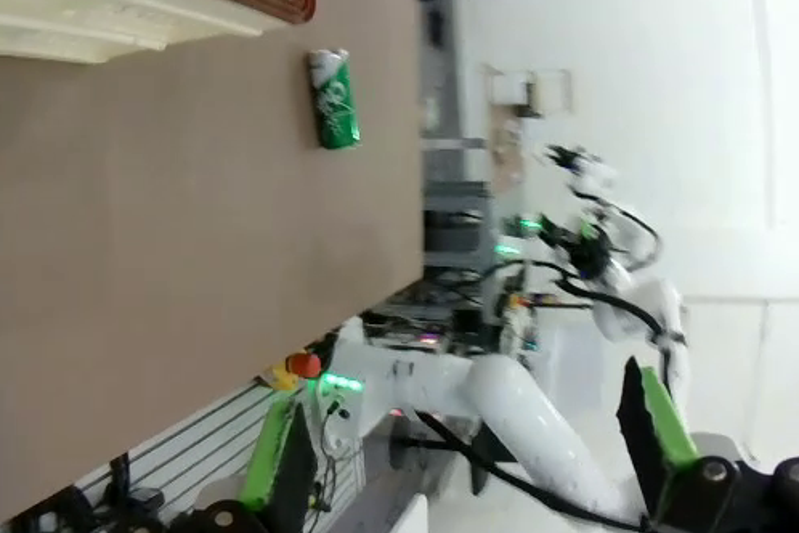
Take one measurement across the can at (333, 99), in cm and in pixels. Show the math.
True size ≈ 13.4 cm
Edges: (327, 50), (340, 147)
Size in the image = √((340 − 327)² + (147 − 50)²) = 98 px
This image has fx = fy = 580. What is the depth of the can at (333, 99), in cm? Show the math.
Distance = focal length × true size ÷ size in the image = 580 × 13.4 ÷ 98 = 79.3 cm
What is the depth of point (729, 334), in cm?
413.2
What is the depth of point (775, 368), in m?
4.04
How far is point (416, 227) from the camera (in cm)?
118.9
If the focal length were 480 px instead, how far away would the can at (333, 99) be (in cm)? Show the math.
Distance = focal length × true size ÷ size in the image = 480 × 13.4 ÷ 98 = 65.6 cm
